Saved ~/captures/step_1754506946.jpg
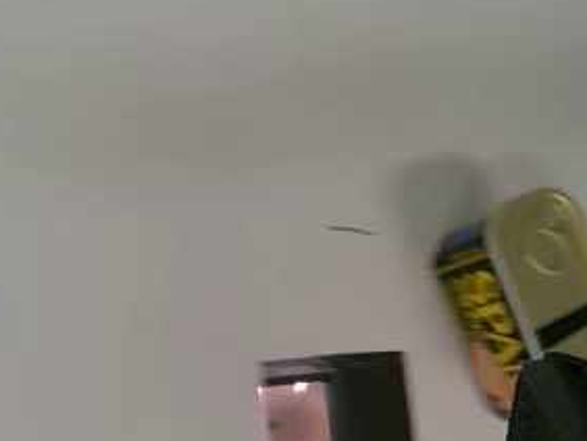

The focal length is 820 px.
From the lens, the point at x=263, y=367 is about 34.1 centimetres away.
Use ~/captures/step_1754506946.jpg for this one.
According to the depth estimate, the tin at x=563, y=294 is 34.7 centimetres from the camera.
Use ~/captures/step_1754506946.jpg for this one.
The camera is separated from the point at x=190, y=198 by 34.7 centimetres.
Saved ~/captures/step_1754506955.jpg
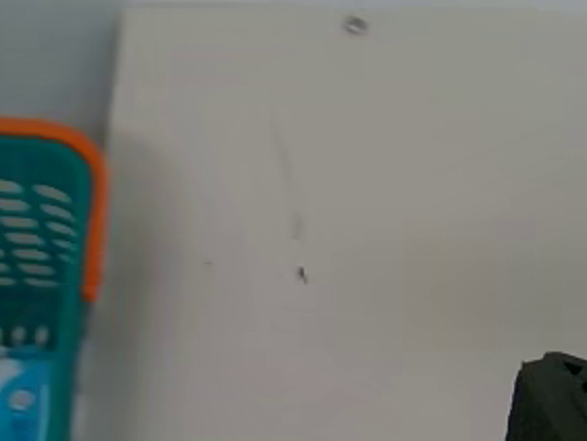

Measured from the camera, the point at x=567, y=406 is 9.9 centimetres away.
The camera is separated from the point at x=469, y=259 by 51.0 centimetres.
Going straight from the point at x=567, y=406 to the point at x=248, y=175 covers 44.6 centimetres.
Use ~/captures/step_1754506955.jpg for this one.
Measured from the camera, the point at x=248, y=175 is 53.7 centimetres away.
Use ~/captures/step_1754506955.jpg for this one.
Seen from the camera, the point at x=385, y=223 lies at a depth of 52.1 centimetres.
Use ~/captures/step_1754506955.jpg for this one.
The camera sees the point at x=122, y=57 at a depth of 58.8 centimetres.
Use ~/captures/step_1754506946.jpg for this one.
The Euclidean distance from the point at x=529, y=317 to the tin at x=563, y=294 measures 1.9 centimetres.
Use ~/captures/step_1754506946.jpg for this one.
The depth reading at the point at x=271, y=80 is 37.7 centimetres.
